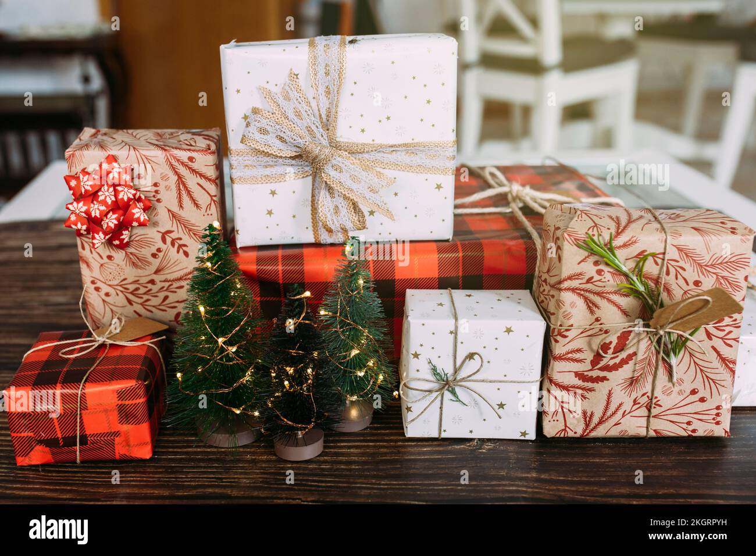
Does the lace ribbon bow at [323, 151] fit in 10 cm of space side to side? Write 1 for yes and 0 for no.
0
How far is the lace ribbon bow at [323, 151] from where the picture was taken? Roughly is fine.
~98 cm
